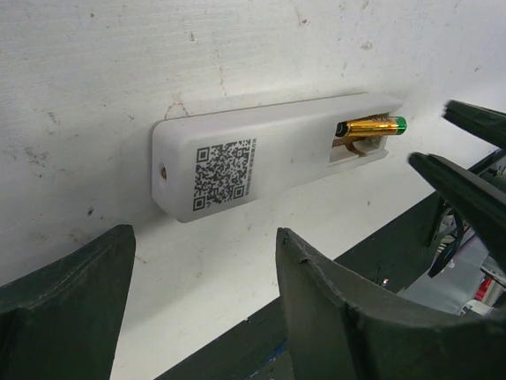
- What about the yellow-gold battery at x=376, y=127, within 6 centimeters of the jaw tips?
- no
